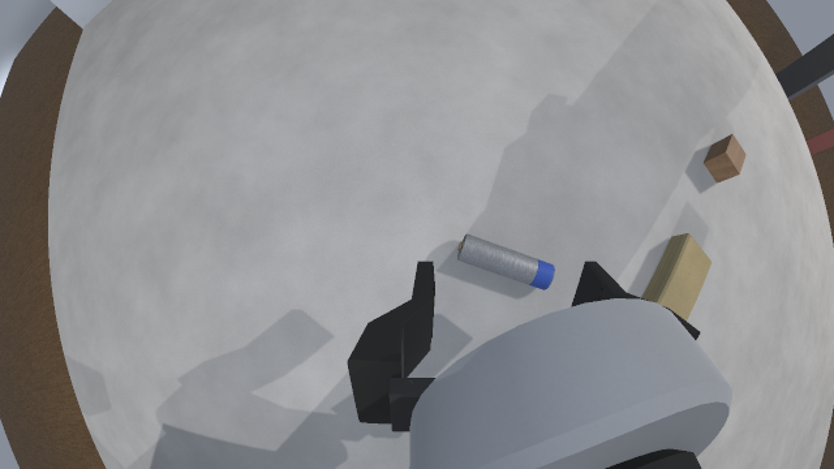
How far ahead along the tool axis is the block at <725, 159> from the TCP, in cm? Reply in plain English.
Approximately 6.0 centimeters.
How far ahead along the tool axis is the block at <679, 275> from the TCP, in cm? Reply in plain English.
Approximately 1.7 centimeters.
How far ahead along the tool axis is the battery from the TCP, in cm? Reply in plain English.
Approximately 2.9 centimeters.
